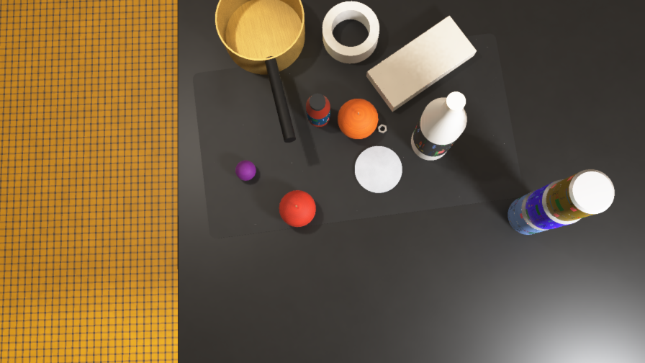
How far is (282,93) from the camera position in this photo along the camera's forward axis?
1.29 m

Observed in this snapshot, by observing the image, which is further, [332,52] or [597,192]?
[332,52]

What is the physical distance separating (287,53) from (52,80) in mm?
1377

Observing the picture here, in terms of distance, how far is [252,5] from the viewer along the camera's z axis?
1.43 metres

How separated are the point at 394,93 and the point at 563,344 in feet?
1.89

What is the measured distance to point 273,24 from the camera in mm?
1418

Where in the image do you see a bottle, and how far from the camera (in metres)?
(439, 127), 1.162 metres

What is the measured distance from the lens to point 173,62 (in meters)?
2.40

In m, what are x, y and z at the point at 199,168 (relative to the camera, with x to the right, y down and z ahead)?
(-0.245, -0.025, 1.380)

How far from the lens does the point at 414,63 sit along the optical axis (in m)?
1.37

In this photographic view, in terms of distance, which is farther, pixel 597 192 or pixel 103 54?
pixel 103 54

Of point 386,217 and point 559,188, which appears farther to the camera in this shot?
point 386,217

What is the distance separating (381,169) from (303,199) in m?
0.17

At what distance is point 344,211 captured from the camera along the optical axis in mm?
1361

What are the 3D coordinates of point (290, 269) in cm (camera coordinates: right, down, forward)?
(-6.2, 16.9, 134.7)

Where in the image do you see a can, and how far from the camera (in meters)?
(580, 195), 1.014 meters

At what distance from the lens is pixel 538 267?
4.389 feet

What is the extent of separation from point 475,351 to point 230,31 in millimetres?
793

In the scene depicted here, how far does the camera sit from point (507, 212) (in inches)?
53.35
